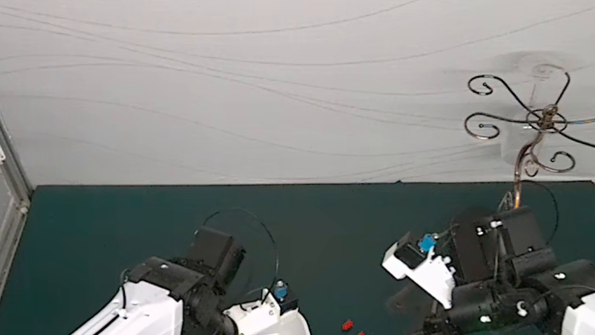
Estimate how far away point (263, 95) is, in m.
1.110
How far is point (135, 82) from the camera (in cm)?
107.4
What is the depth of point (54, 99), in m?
1.111
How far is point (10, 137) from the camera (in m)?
1.162
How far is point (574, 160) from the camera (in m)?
0.808
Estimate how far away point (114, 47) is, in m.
1.032
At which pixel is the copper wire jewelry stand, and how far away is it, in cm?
(547, 126), 87.9 cm
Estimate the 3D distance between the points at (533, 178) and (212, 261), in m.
0.531
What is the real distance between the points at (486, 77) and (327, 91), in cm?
31.0
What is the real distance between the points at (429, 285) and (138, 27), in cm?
63.4
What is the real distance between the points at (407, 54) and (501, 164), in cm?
24.7
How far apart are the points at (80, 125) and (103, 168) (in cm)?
9.9
